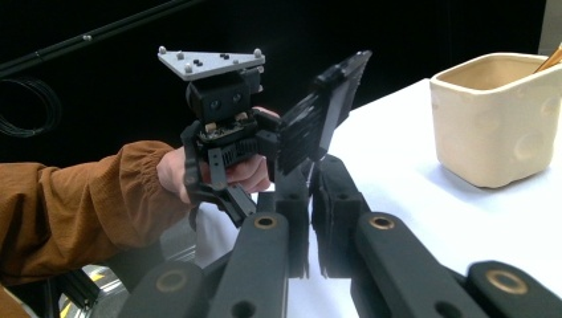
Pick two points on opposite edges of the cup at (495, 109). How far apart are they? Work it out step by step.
Physical size: about 13.8 cm
Endpoints: (495, 53), (495, 187)
Size in pixels = 187 - 53 = 134 px
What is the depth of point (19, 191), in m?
0.323
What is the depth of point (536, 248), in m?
0.226
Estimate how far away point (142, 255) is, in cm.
44.1
